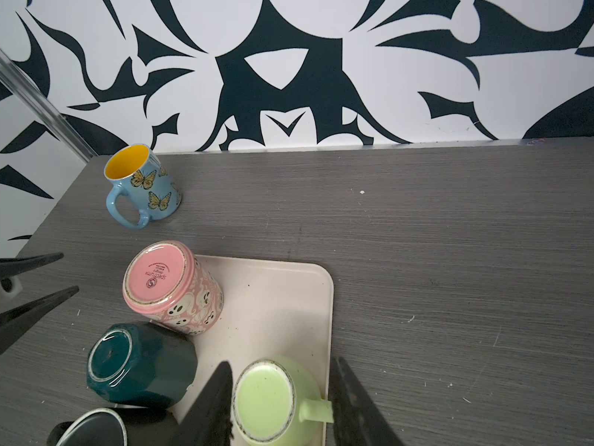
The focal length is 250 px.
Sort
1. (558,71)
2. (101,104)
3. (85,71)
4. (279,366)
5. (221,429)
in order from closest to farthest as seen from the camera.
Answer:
(221,429) < (279,366) < (558,71) < (85,71) < (101,104)

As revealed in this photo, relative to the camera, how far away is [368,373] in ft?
1.003

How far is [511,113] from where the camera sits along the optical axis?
466 mm

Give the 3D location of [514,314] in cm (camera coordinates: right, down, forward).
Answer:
(26.4, 10.5, 32.1)

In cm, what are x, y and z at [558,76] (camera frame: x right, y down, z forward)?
(40.2, -21.2, 41.6)

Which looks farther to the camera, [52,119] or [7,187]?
[52,119]

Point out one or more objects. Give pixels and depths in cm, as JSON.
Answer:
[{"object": "blue mug", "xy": [142, 185], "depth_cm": 41.7}, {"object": "green mug", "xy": [266, 401], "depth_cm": 21.4}, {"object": "tray", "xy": [288, 293], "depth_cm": 37.1}, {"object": "pink mug", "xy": [159, 276], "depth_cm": 28.6}]

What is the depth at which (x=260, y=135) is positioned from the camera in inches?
22.53

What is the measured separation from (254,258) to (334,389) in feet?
1.115

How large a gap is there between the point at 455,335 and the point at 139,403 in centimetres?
37.7

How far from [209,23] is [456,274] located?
1.751 feet

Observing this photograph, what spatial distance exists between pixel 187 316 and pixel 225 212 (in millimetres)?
219

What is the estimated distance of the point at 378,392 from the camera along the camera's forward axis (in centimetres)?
29.4

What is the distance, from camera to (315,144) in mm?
571

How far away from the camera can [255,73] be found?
0.472m

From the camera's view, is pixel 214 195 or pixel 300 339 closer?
pixel 300 339

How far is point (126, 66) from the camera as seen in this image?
490 millimetres

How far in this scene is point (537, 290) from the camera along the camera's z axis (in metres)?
0.333
